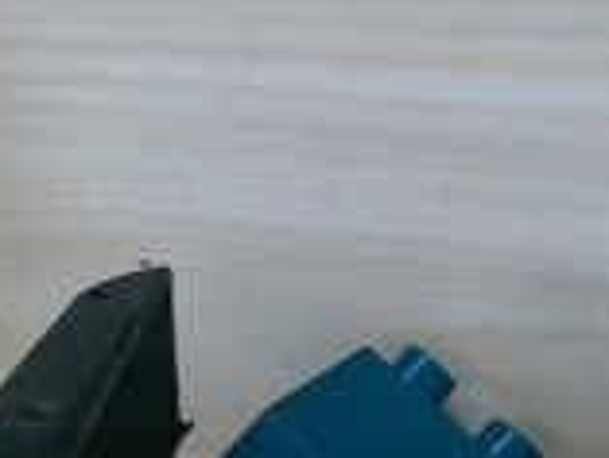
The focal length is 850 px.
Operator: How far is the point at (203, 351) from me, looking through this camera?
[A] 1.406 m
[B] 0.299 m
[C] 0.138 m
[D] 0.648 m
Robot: C
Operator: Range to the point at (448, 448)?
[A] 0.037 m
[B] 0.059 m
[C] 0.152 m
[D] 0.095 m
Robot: D
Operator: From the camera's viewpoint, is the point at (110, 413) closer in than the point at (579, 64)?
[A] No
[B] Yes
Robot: B
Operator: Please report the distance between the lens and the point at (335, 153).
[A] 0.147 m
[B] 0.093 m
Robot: A
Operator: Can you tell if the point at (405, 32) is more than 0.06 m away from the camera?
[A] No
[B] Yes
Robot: B
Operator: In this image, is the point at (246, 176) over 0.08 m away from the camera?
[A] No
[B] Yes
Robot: B
